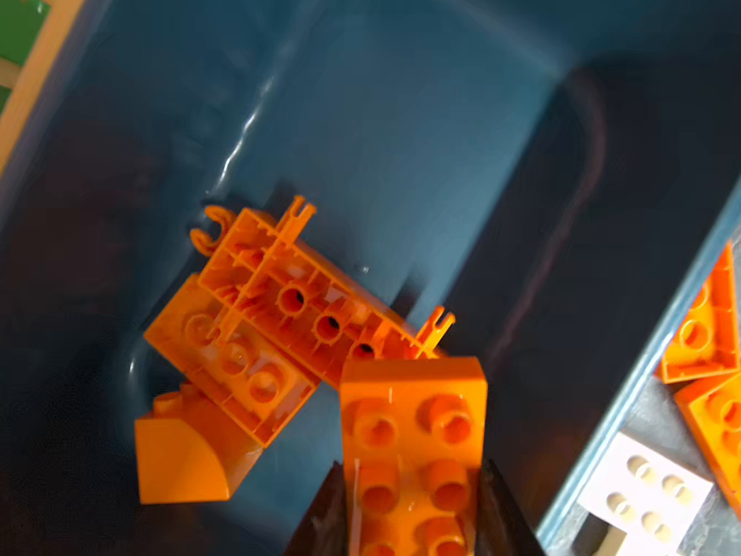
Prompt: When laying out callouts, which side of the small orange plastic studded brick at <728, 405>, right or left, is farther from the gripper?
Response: right

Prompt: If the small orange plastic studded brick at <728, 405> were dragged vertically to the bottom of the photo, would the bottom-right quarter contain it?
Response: yes

